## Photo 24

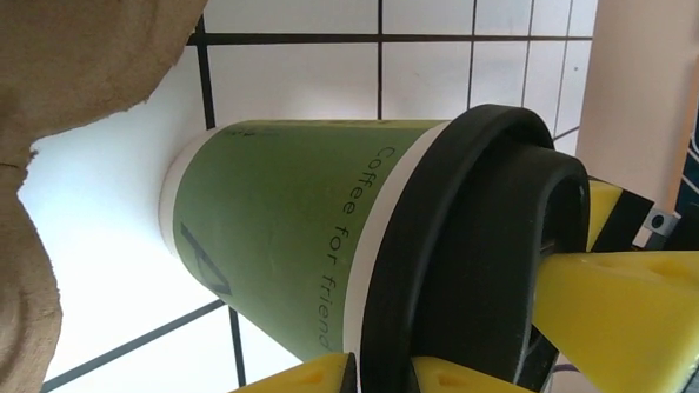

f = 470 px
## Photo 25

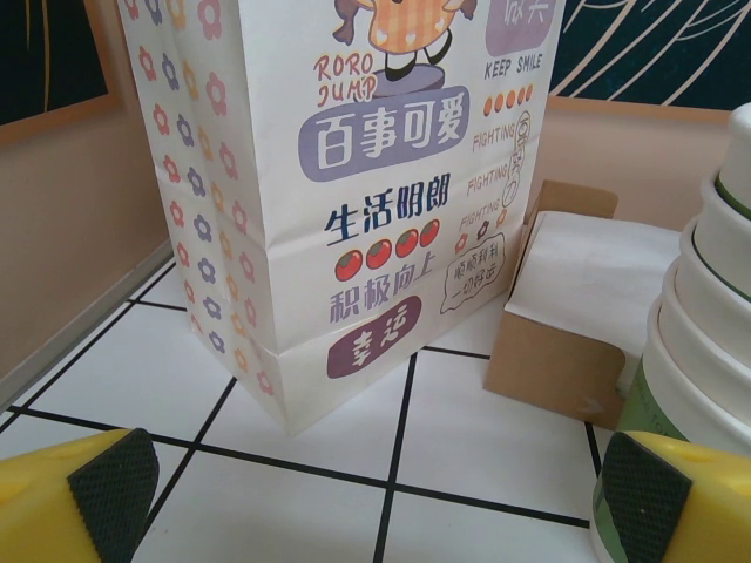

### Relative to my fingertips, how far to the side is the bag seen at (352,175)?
Measured sideways from the fingers, the position of the bag seen at (352,175) is 1.0 cm to the left.

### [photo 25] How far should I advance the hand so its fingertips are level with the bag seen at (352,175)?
Depth-wise, along the approach, the bag seen at (352,175) lies in front of the fingers by 11.4 cm.

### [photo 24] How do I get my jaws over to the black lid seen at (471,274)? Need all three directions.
In the tool frame, the black lid seen at (471,274) is offset from the fingertips by 1.7 cm to the right, 2.2 cm up and 0.3 cm forward.

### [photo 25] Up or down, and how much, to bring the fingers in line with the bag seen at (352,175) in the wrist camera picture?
Viewed through the wrist-mounted camera, the bag seen at (352,175) is displaced vertically from the gripper's boresight by 2.9 cm up.

